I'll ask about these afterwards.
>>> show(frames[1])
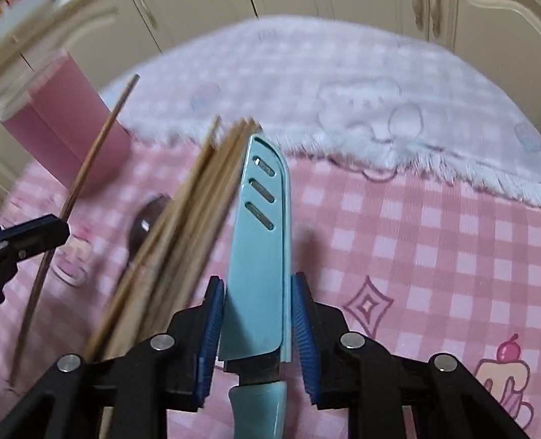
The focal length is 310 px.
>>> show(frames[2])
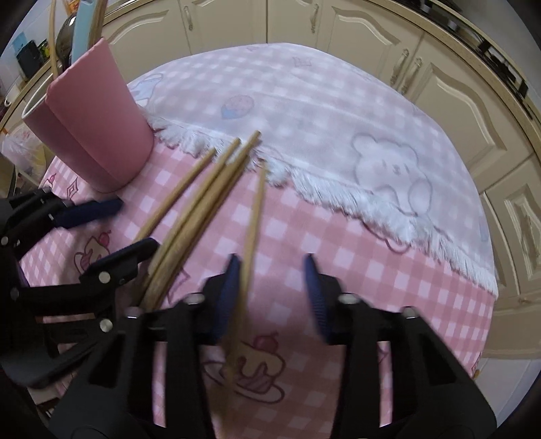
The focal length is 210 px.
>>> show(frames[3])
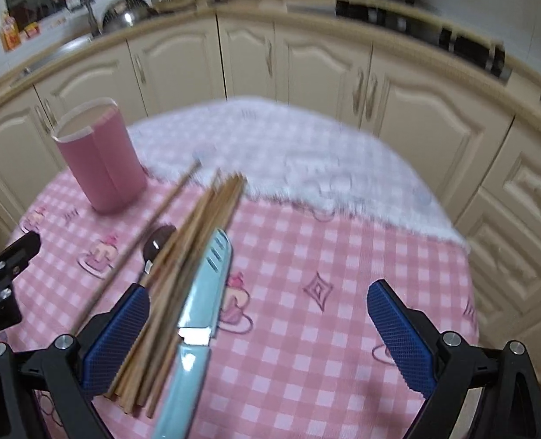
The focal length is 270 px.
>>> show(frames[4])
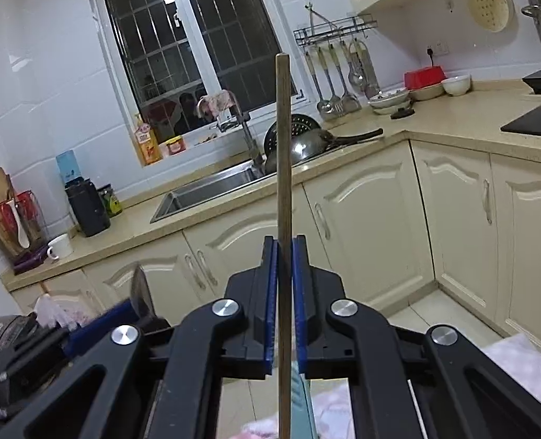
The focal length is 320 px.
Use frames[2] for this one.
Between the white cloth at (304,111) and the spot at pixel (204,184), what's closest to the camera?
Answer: the spot at pixel (204,184)
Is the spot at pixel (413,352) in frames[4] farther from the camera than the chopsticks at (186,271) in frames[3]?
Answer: no
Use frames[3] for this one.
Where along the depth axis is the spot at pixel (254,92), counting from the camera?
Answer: roughly 1.121 m
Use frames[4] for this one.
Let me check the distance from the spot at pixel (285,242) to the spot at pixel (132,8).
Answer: roughly 1.788 m
